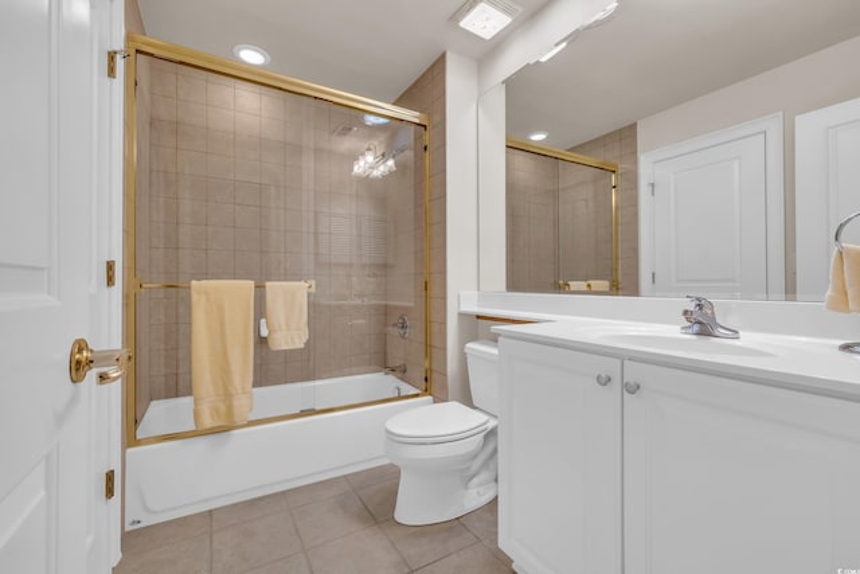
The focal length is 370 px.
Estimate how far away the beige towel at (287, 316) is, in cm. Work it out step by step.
Edge pixels: (287, 281), (287, 350)
Actual size ≈ 37.1 cm
Size in pixels = 350 - 281 = 69 px
Distance from the camera = focal length × actual size / size in pixels = 370 × 37.1 / 69 = 198.9 cm
